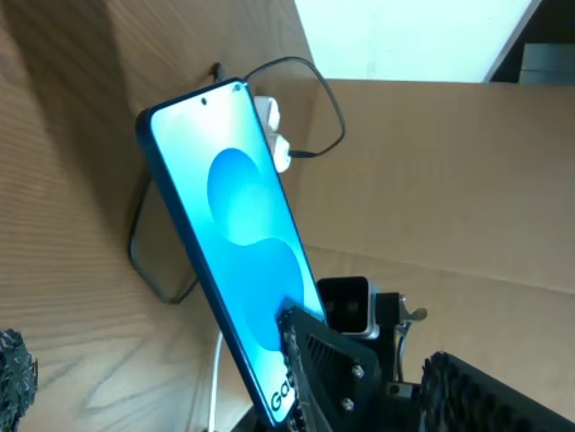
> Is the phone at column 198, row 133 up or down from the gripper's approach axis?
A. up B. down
A
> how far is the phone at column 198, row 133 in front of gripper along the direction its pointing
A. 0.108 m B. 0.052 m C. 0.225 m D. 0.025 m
A
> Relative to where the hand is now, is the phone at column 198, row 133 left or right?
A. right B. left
B
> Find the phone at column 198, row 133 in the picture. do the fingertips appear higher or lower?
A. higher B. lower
B
